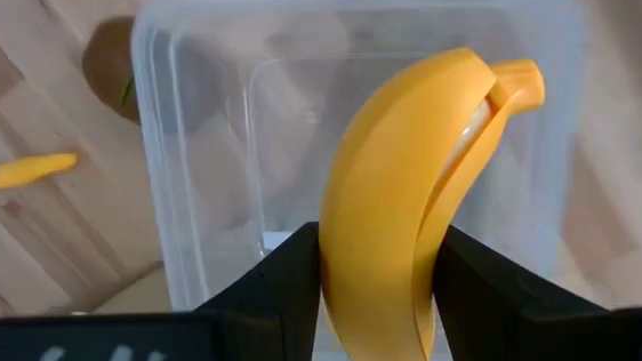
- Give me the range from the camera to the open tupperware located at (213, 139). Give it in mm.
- 230 mm
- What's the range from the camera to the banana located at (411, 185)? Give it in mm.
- 77 mm
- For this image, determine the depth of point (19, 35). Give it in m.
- 0.224 m
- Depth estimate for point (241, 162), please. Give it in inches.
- 9.1 in
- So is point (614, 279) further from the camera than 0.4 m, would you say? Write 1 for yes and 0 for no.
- 0
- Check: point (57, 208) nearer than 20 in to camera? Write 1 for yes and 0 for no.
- 1
